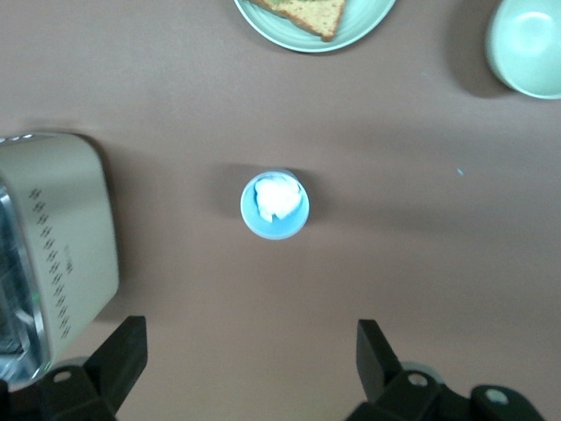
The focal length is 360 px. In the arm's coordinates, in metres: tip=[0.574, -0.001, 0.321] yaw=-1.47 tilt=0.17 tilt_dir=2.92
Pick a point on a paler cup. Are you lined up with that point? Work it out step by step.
Paler cup: pixel (274, 204)
Where the gripper would land: (279, 194)
Error right in the picture ≈ -0.006 m
Error up in the picture ≈ -0.012 m
Picture right, in the arm's axes = (cos(yaw), sin(yaw)) = (cos(-1.47), sin(-1.47)) = (0.101, -0.995)
Picture up, in the arm's axes = (-sin(yaw), cos(yaw)) = (0.995, 0.101)
Move = error right × picture right + error up × picture up = -0.006 × (0.101, -0.995) + (-0.012) × (0.995, 0.101) = (-0.013, 0.005) m
Goal = tip + move = (0.574, -0.001) + (-0.013, 0.005) = (0.561, 0.004) m
Distance to move = √((-0.013)² + 0.005²) = 0.014 m
Lined up (within 0.02 m)? 0.014 < 0.02, so yes
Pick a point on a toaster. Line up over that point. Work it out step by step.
Toaster: pixel (32, 255)
Where the gripper would land: (279, 194)
Error right in the picture ≈ -0.230 m
Error up in the picture ≈ -0.027 m
Picture right, in the arm's axes = (cos(yaw), sin(yaw)) = (cos(-1.47), sin(-1.47)) = (0.101, -0.995)
Picture up, in the arm's axes = (-sin(yaw), cos(yaw)) = (0.995, 0.101)
Move = error right × picture right + error up × picture up = -0.230 × (0.101, -0.995) + (-0.027) × (0.995, 0.101) = (-0.050, 0.226) m
Goal = tip + move = (0.574, -0.001) + (-0.050, 0.226) = (0.524, 0.225) m
Distance to move = √((-0.050)² + 0.226²) = 0.231 m
Lined up already (within 0.02 m)? 0.231 ≥ 0.02, so no
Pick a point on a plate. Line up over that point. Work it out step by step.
Plate: pixel (383, 6)
Where the gripper would land: (279, 194)
Error right in the picture ≈ 0.119 m
Error up in the picture ≈ 0.212 m
Picture right, in the arm's axes = (cos(yaw), sin(yaw)) = (cos(-1.47), sin(-1.47)) = (0.101, -0.995)
Picture up, in the arm's axes = (-sin(yaw), cos(yaw)) = (0.995, 0.101)
Move = error right × picture right + error up × picture up = 0.119 × (0.101, -0.995) + 0.212 × (0.995, 0.101) = (0.223, -0.097) m
Goal = tip + move = (0.574, -0.001) + (0.223, -0.097) = (0.797, -0.098) m
Distance to move = √(0.223² + (-0.097)²) = 0.243 m
Lined up already (within 0.02 m)? 0.243 ≥ 0.02, so no
